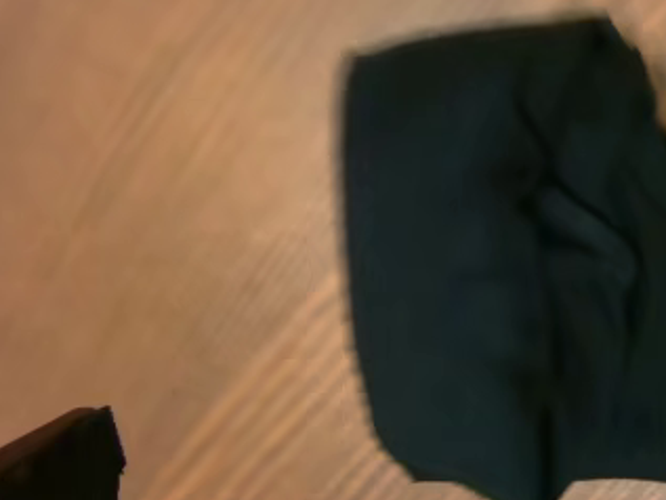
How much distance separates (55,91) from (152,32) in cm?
6.2

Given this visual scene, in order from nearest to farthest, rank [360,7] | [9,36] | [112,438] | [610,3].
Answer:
[112,438] < [610,3] < [360,7] < [9,36]

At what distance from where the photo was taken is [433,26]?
264 millimetres

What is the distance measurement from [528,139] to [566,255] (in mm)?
46

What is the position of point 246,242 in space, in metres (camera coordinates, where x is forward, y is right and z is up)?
(0.313, -0.037, 0.004)

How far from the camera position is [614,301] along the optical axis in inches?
9.66

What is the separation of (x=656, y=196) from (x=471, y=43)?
0.301ft

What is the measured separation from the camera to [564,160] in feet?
0.805

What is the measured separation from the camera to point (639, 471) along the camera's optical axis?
0.824 ft

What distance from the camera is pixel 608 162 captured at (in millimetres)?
239

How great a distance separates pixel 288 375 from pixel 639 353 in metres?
0.150

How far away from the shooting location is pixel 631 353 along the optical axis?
9.67 inches

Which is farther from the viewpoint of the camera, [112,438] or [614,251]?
[614,251]

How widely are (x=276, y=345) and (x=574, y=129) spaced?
160 mm

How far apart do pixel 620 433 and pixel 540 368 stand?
38 mm

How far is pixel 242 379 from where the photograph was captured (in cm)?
32.3

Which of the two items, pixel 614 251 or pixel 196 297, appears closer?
pixel 614 251

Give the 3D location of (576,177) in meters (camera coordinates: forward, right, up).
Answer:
(0.244, 0.091, 0.027)

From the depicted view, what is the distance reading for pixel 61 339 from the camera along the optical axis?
0.364m

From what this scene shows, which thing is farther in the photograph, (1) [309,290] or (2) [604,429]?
(1) [309,290]

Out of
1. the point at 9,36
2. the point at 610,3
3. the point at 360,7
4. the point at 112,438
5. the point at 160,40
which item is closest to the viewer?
the point at 112,438

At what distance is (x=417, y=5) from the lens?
0.871 feet

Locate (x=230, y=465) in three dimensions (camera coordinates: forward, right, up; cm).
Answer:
(33.2, -4.5, -9.8)
